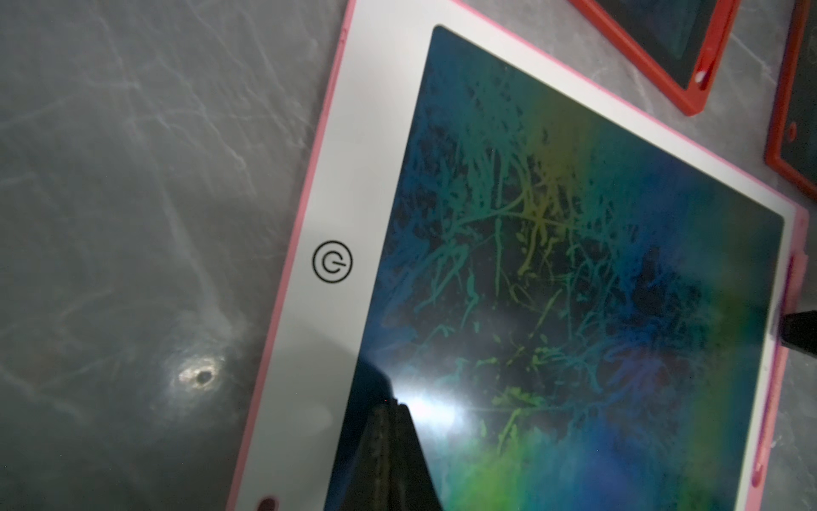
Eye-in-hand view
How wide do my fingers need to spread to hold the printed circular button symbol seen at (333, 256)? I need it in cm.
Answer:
about 1.2 centimeters
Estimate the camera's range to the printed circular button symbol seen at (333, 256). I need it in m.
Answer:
about 0.090 meters
